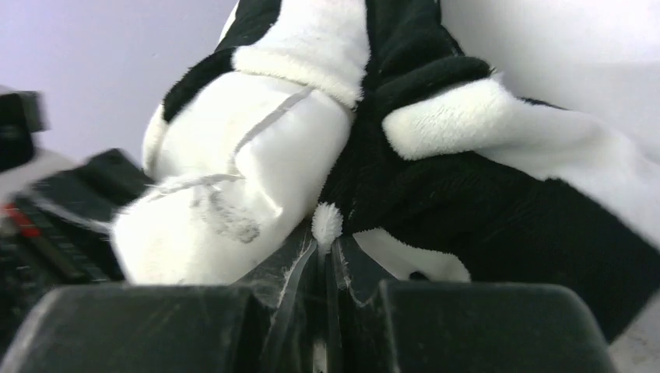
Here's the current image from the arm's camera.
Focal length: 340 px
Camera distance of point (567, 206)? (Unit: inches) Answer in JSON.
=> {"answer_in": 5.0}
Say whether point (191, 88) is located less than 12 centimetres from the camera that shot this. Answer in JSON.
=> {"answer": false}
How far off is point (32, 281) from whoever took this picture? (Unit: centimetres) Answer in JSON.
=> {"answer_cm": 15.6}
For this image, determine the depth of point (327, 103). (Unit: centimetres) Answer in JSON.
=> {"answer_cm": 13.3}
